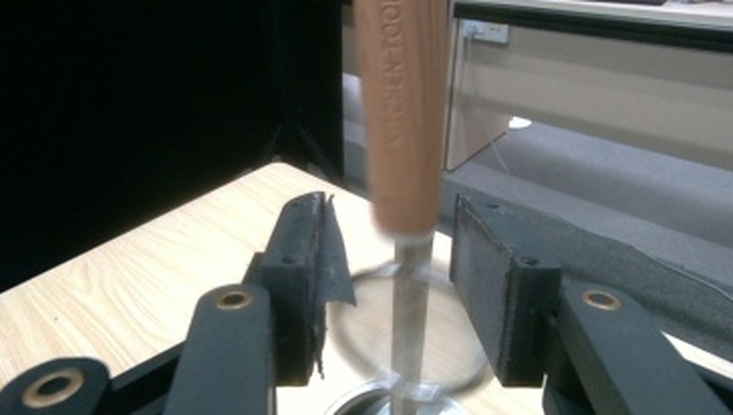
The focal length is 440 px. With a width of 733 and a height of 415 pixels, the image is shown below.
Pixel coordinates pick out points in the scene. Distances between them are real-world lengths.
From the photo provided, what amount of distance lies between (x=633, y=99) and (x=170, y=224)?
1.521m

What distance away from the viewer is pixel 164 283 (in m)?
0.504

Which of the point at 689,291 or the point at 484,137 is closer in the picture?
the point at 689,291

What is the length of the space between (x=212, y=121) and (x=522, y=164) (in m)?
1.539

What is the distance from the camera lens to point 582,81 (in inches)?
61.28

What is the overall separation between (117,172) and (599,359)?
1.241 meters

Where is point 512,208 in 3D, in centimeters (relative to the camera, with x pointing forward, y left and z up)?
(190.3, -62.4, -0.3)

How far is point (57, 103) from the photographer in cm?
94.0

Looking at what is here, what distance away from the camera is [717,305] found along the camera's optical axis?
1453mm

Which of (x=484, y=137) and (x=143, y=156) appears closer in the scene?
(x=143, y=156)

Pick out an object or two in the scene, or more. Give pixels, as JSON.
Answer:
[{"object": "handle", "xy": [403, 87]}]

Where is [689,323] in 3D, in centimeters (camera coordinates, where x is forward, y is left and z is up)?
(139.8, -100.2, -35.9)

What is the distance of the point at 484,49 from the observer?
1.715 meters

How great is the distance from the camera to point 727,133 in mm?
1380

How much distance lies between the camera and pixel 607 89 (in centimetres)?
152.2

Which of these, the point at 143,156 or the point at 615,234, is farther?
the point at 615,234

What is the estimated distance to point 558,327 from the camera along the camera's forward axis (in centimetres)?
7.3

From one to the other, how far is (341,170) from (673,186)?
4.949 feet
